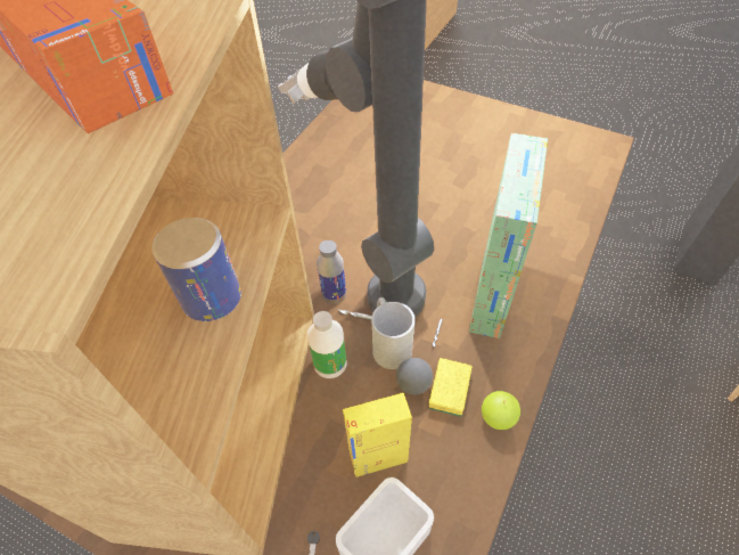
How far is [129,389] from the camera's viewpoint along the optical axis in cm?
60.3

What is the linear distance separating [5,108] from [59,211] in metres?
0.14

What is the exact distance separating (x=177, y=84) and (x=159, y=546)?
0.64 m

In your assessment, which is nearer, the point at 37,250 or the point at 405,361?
the point at 37,250

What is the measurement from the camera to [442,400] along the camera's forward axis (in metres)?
0.88

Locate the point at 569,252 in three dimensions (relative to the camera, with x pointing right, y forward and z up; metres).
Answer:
(0.415, 1.103, 0.051)

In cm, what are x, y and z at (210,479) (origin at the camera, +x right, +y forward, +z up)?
(-16.1, 54.0, -20.4)

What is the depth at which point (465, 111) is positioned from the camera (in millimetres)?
1406

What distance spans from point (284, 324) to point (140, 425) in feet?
1.99

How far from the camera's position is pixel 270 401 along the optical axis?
90.3cm

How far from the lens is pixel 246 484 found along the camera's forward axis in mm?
818

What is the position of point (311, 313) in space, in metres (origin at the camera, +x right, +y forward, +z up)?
(-0.107, 0.992, -0.068)

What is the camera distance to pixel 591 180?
1.23 meters

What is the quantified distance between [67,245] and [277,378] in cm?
61.7

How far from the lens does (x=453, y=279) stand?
42.01 inches

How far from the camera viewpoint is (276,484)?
0.82m

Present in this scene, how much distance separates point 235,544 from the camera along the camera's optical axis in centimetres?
68.5

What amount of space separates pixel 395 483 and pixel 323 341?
0.796 feet

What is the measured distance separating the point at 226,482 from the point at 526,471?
1.02 metres
